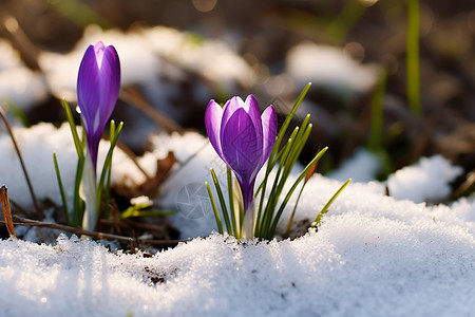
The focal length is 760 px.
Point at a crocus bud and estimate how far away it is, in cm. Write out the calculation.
Position in the image: (97, 92)
Edge pixels: (94, 170), (101, 42)
Span in pixels = sqrt((101 - 94)**2 + (170 - 42)**2) = 128 px
True span ~ 4.7 cm
Depth = focal length * true span / span in pixels = 760 * 4.7 / 128 = 27.9 cm
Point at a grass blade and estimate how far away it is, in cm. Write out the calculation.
Position in the image: (61, 189)
Edge pixels: (53, 152), (69, 223)
Span in pixels = sqrt((69 - 53)**2 + (223 - 152)**2) = 73 px
True span ~ 2.8 cm
Depth = focal length * true span / span in pixels = 760 * 2.8 / 73 = 29.2 cm
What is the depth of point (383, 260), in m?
0.26
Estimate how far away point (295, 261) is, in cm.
26.0
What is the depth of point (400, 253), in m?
0.27
